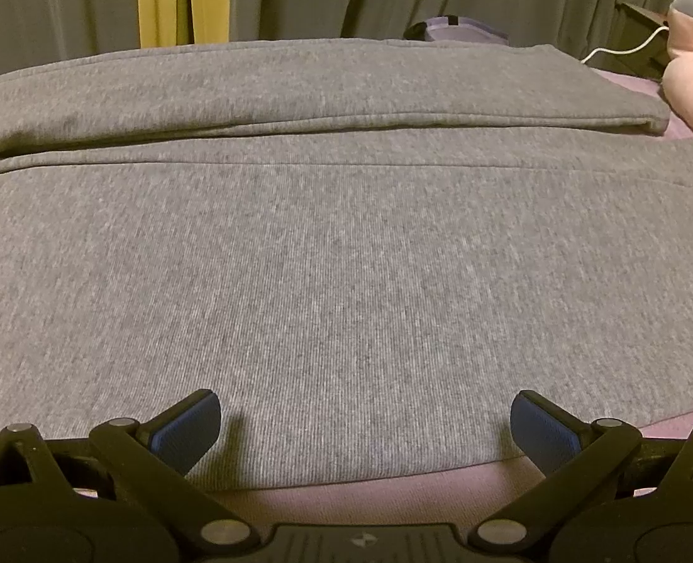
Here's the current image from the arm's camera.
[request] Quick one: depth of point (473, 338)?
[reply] 168 mm, roughly.
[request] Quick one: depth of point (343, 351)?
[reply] 163 mm, roughly.
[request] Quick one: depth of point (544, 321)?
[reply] 173 mm, roughly.
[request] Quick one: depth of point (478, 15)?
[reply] 1154 mm, roughly.
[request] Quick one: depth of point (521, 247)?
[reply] 198 mm, roughly.
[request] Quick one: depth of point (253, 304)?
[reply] 172 mm, roughly.
